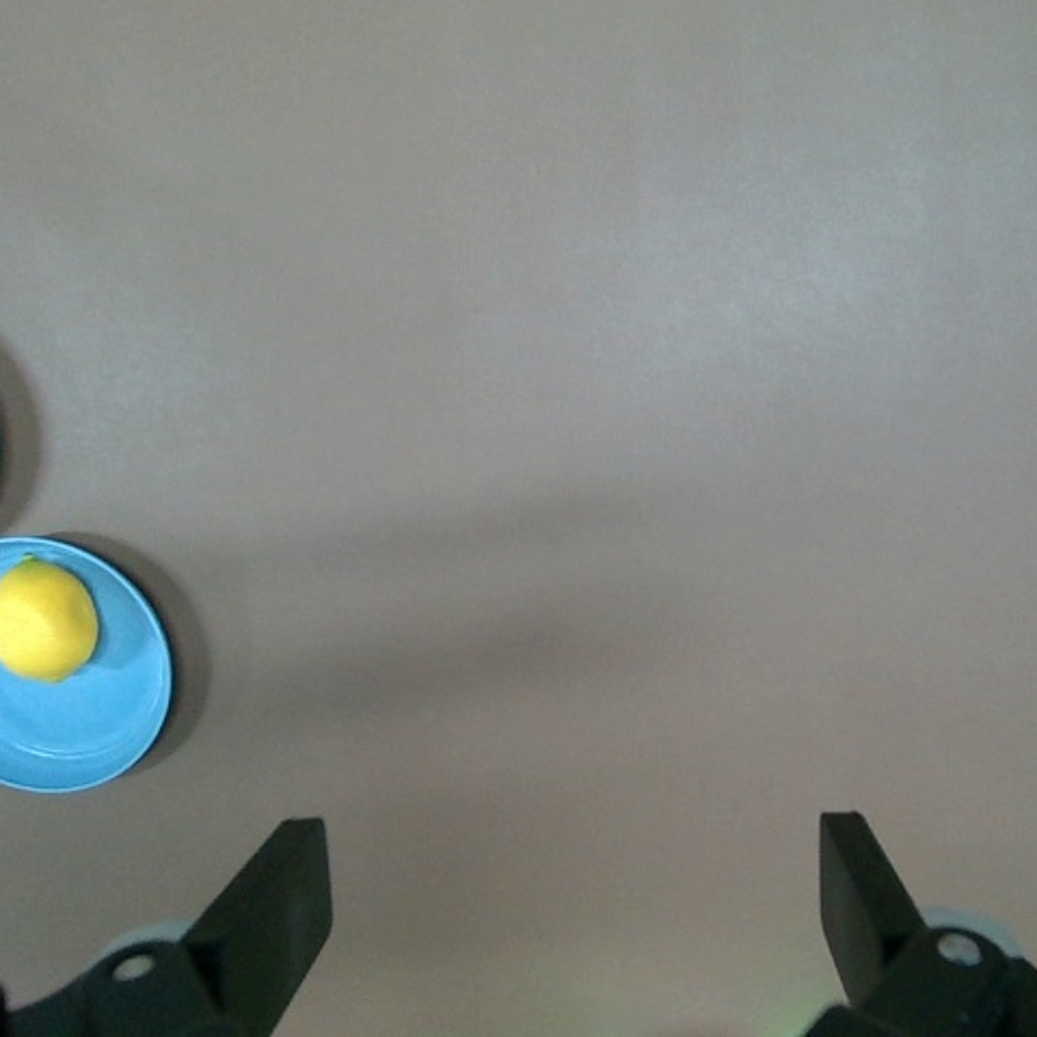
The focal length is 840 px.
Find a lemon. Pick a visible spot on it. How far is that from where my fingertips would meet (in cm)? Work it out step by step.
Where the fingertips would meet: at (576, 826), depth ≈ 16.4 cm
Lemon: at (37, 614), depth ≈ 57.1 cm
Forward = object depth - fingertip depth = 57.1 - 16.4 = 40.7 cm
Right of the fingertips ≈ -39.9 cm
Down from the fingertips ≈ 0.4 cm
Straight-line distance = sqrt(forward^2 + right^2 + down^2) = sqrt(40.7^2 + (-39.9)^2 + 0.4^2) = 57.0 cm
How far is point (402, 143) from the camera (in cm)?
57.4
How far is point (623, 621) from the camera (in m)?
0.630
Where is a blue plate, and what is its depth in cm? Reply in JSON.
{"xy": [37, 735], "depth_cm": 64.7}
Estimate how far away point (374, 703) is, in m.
0.647
